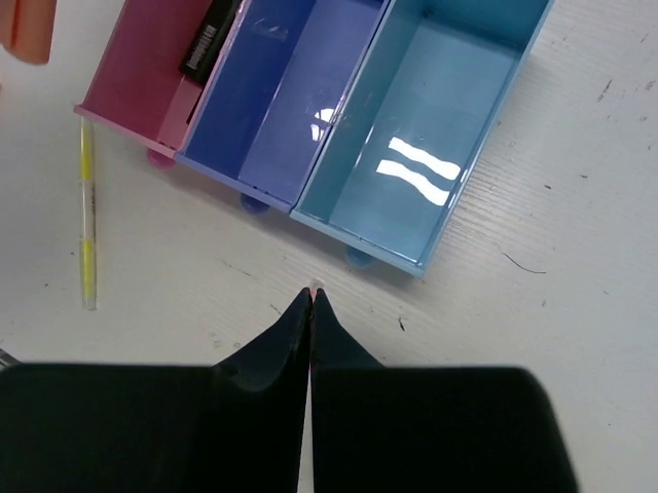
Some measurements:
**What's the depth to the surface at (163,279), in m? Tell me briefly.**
Roughly 0.304m.

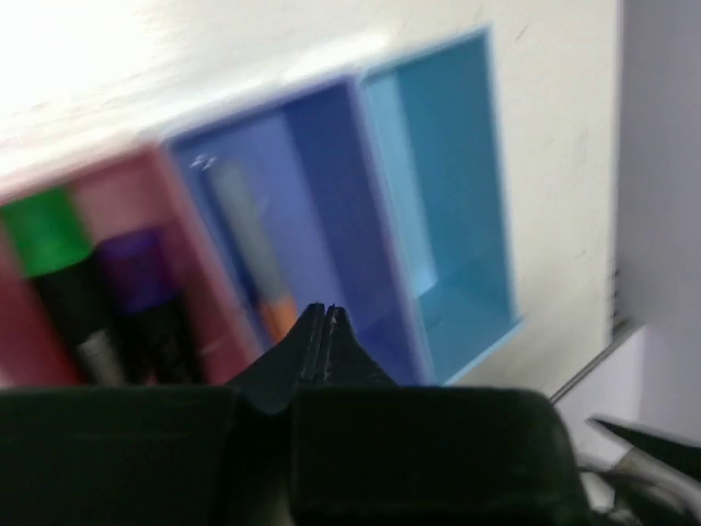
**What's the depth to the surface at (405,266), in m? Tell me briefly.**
Roughly 0.293m.

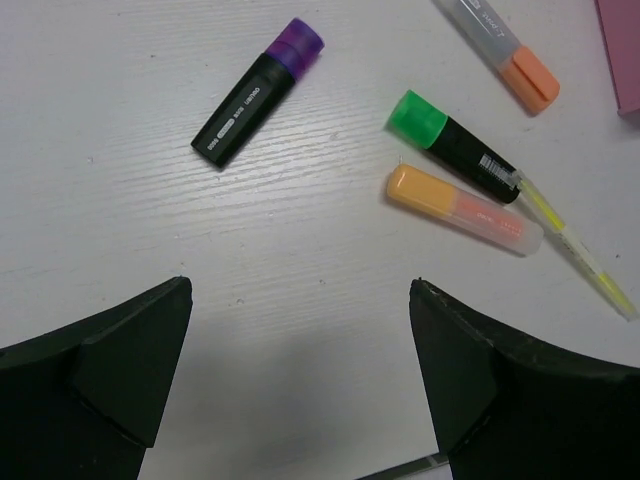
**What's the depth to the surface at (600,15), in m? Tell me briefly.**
Roughly 0.296m.

